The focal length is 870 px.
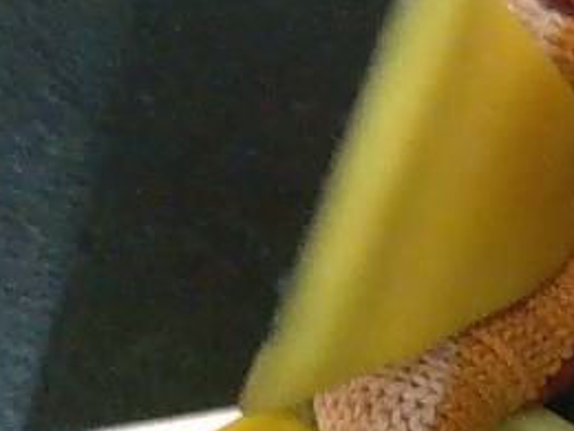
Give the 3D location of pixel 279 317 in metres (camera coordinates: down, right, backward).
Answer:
(0.007, 0.000, -0.063)

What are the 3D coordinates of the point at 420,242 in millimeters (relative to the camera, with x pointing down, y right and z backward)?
(2, 10, -66)

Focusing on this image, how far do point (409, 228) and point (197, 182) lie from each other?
0.017 m

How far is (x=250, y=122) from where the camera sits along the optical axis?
5.7 cm

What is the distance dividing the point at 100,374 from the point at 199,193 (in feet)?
0.044

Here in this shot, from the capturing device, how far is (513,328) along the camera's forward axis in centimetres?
7.8

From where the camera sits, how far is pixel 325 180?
6.1 cm

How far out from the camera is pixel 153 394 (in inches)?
2.42

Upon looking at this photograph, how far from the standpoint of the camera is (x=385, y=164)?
2.41 inches

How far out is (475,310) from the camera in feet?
0.244

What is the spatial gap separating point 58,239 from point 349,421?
3.3cm

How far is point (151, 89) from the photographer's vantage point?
0.053 metres

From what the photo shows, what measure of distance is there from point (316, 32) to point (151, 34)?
0.011 meters

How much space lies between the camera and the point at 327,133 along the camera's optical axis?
0.060 metres

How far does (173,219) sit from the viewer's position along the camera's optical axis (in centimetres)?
5.7

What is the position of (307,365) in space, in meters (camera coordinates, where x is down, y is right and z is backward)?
(0.011, 0.002, -0.066)
